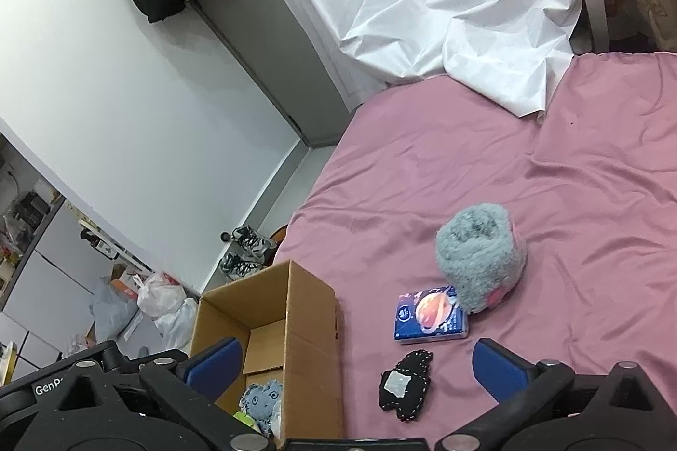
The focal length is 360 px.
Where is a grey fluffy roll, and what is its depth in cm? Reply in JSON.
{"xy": [481, 256], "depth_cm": 27.4}
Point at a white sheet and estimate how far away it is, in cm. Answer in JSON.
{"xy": [443, 13], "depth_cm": 60.8}
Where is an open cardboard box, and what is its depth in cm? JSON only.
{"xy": [315, 321], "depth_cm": 34.3}
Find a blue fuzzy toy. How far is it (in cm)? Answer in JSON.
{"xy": [262, 401], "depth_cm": 35.5}
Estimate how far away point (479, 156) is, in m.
0.424
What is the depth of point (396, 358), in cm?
33.3
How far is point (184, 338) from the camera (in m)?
1.281
